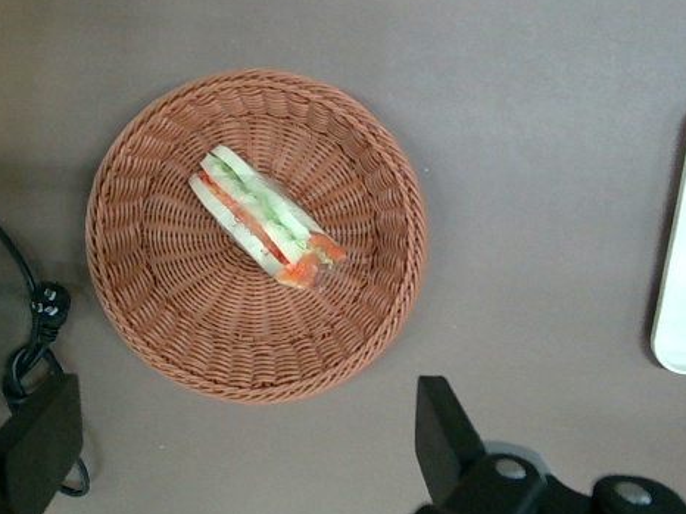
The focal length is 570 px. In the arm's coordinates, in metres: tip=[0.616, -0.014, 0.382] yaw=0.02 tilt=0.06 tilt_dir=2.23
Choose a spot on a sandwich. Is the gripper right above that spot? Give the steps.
Sandwich: at (261, 215)
Spot straight below the gripper: (290, 226)
Error right in the picture ≈ -0.024 m
Error up in the picture ≈ 0.006 m
Picture right, in the arm's axes = (cos(yaw), sin(yaw)) = (cos(0.02), sin(0.02)) = (1.000, 0.020)
Picture up, in the arm's axes = (-sin(yaw), cos(yaw)) = (-0.020, 1.000)
Move = error right × picture right + error up × picture up = -0.024 × (1.000, 0.020) + 0.006 × (-0.020, 1.000) = (-0.024, 0.006) m
Target = tip + move = (0.616, -0.014) + (-0.024, 0.006) = (0.592, -0.008) m
Length of the move = √((-0.024)² + 0.006²) = 0.025 m
Lined up (within 0.02 m)? 0.025 ≥ 0.02, so no
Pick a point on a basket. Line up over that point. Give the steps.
Basket: at (158, 282)
Spot straight below the gripper: (290, 226)
Error right in the picture ≈ -0.129 m
Error up in the picture ≈ -0.067 m
Picture right, in the arm's axes = (cos(yaw), sin(yaw)) = (cos(0.02), sin(0.02)) = (1.000, 0.020)
Picture up, in the arm's axes = (-sin(yaw), cos(yaw)) = (-0.020, 1.000)
Move = error right × picture right + error up × picture up = -0.129 × (1.000, 0.020) + (-0.067) × (-0.020, 1.000) = (-0.128, -0.070) m
Target = tip + move = (0.616, -0.014) + (-0.128, -0.070) = (0.488, -0.084) m
Length of the move = √((-0.128)² + (-0.070)²) = 0.146 m
Lined up already (within 0.02 m)? 0.146 ≥ 0.02, so no
